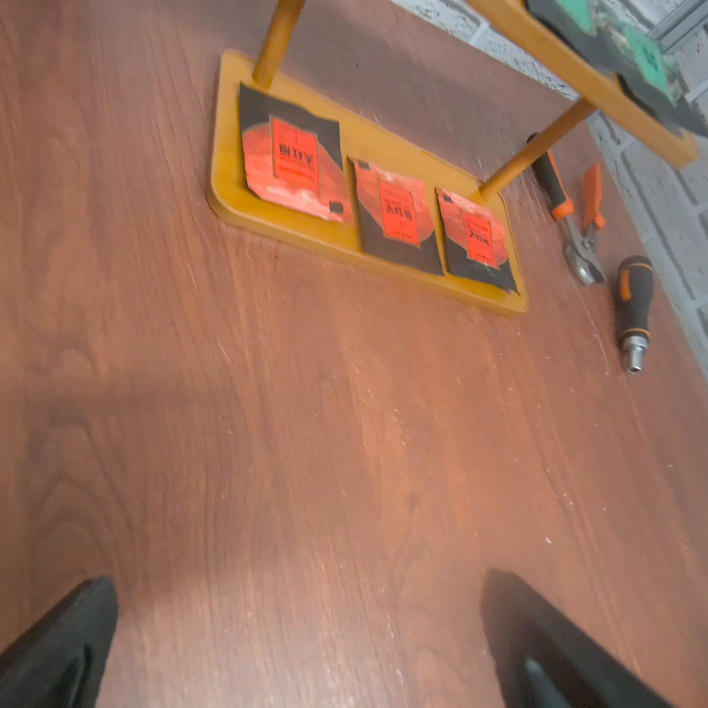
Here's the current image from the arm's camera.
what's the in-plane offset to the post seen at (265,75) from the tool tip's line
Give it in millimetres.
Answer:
26 mm left and 134 mm up.
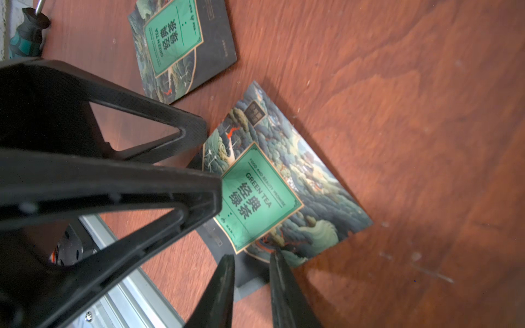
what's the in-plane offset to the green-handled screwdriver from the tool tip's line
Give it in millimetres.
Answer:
310 mm left and 135 mm up.
